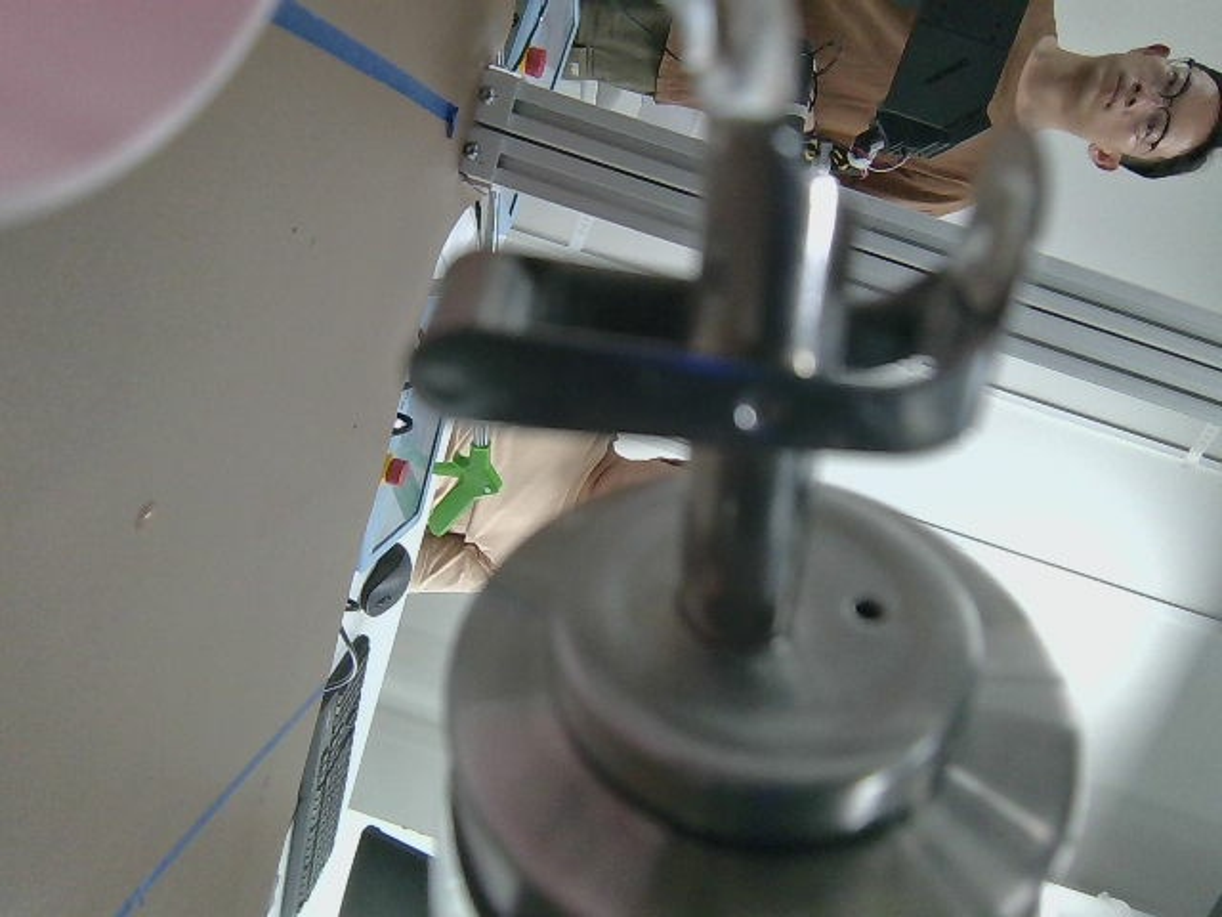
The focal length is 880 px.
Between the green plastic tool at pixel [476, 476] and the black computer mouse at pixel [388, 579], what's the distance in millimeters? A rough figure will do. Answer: 174 millimetres
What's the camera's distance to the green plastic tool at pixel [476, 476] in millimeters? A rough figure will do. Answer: 1102 millimetres
